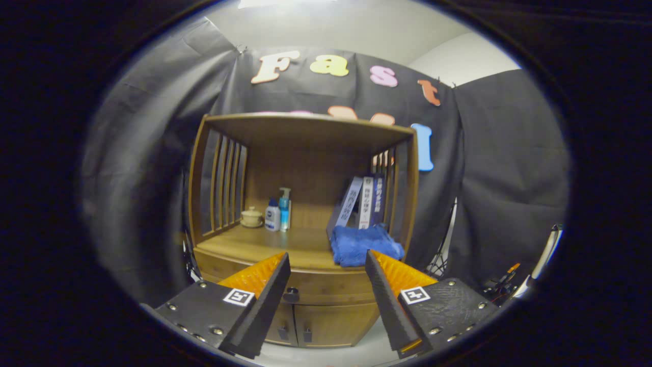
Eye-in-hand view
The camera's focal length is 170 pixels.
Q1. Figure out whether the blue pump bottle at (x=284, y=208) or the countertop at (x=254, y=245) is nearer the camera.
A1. The countertop.

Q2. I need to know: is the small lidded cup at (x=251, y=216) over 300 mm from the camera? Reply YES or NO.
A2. YES.

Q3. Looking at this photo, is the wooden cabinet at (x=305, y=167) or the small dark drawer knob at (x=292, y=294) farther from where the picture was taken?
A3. The wooden cabinet.

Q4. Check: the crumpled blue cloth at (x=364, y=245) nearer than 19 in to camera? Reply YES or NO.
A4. YES.

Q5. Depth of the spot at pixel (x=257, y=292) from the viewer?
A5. 74 mm.

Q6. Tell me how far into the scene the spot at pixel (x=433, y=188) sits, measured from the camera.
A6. 818 mm.

